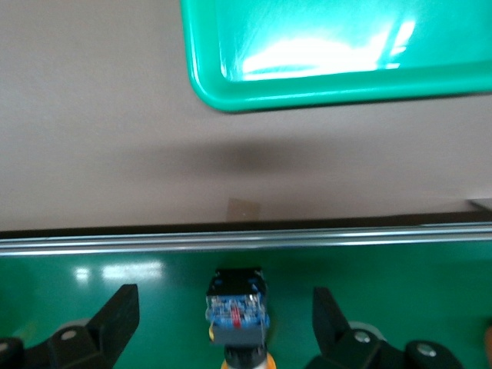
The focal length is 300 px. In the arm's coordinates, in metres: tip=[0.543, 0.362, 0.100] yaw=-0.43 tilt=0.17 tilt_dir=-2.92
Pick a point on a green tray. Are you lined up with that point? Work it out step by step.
Green tray: at (260, 54)
Going straight down, the gripper lands at: (238, 262)
Gap right in the picture ≈ 0.009 m
Gap up in the picture ≈ 0.144 m
Picture right, in the arm's axes = (cos(yaw), sin(yaw)) = (cos(-0.43), sin(-0.43)) = (0.909, -0.417)
Picture up, in the arm's axes = (-sin(yaw), cos(yaw)) = (0.417, 0.909)
Move = gap right × picture right + gap up × picture up = 0.009 × (0.909, -0.417) + 0.144 × (0.417, 0.909) = (0.068, 0.127) m
Target = tip + move = (0.543, 0.362) + (0.068, 0.127) = (0.611, 0.489) m
Length of the move = √(0.068² + 0.127²) = 0.144 m
Lined up (within 0.02 m)? 0.144 ≥ 0.02, so no
